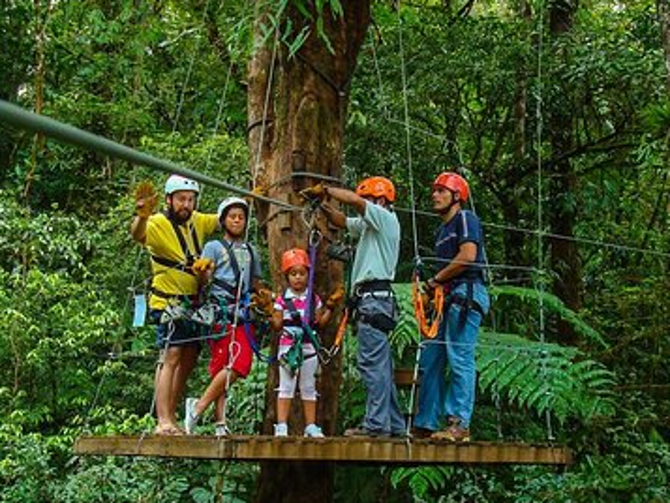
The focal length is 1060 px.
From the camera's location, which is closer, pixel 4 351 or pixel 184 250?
pixel 184 250

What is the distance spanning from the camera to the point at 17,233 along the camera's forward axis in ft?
32.8

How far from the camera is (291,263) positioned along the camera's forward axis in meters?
4.85

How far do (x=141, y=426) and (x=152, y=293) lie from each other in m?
2.43

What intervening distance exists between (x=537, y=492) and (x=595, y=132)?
4903 mm

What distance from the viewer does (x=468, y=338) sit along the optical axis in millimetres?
5020

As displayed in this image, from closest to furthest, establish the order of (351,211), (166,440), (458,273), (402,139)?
1. (166,440)
2. (458,273)
3. (351,211)
4. (402,139)

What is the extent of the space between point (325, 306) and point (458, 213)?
752mm

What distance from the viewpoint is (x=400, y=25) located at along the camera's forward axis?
28.3 ft

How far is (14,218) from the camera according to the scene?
9.86 meters

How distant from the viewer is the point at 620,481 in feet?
20.5

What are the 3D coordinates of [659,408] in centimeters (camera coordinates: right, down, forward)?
(272, 132, 899)

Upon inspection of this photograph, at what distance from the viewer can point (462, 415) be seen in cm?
493

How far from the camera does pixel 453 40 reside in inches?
349

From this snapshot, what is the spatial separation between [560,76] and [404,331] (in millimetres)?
3180

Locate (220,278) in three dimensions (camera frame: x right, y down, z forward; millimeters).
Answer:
(-525, 125, 4844)

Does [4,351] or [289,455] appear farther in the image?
[4,351]

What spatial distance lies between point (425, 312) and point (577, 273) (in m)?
4.55

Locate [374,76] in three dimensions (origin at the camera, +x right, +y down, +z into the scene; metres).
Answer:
(0.32, -1.44, 8.84)

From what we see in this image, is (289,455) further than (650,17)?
No

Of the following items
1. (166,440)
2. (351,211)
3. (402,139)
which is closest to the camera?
(166,440)

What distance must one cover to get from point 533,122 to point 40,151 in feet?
21.1

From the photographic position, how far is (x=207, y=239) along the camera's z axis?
552 cm
